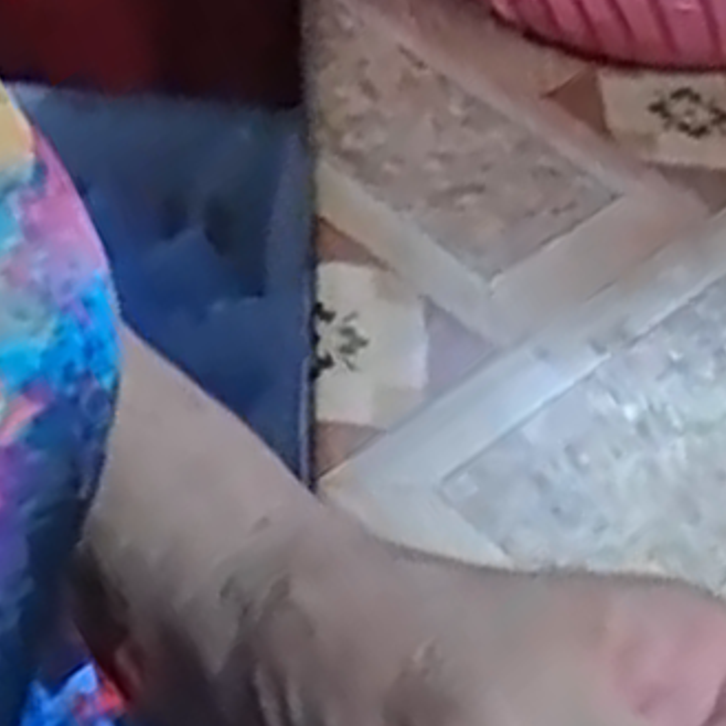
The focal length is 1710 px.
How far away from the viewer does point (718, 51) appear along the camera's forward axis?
557 mm

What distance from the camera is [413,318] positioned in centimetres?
45.6

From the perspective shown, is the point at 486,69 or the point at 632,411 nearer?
the point at 632,411

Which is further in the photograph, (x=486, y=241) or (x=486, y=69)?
(x=486, y=69)

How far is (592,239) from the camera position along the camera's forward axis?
0.496 meters

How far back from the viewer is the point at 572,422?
432 millimetres

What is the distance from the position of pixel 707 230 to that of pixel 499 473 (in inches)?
5.25

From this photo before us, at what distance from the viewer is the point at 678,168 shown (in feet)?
1.751

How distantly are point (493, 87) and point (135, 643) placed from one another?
296 millimetres

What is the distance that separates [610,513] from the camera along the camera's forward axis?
408 millimetres

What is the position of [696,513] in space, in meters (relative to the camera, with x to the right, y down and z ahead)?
(0.080, 0.036, 0.412)

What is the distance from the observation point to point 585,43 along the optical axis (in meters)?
0.568

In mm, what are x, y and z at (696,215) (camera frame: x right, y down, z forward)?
(101, -45, 519)

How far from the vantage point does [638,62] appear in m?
0.568

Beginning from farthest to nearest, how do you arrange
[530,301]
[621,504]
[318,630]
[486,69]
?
[486,69]
[530,301]
[621,504]
[318,630]

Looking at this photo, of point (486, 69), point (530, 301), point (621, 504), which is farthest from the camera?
point (486, 69)

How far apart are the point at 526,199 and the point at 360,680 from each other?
265 mm

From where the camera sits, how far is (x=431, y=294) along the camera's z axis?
1.529 ft

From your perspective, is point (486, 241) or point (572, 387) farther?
point (486, 241)

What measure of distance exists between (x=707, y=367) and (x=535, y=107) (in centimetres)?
12.5

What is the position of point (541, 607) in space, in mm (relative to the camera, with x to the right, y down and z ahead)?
(29, 40, 278)

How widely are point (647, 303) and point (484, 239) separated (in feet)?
0.169

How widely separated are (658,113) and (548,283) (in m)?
0.109
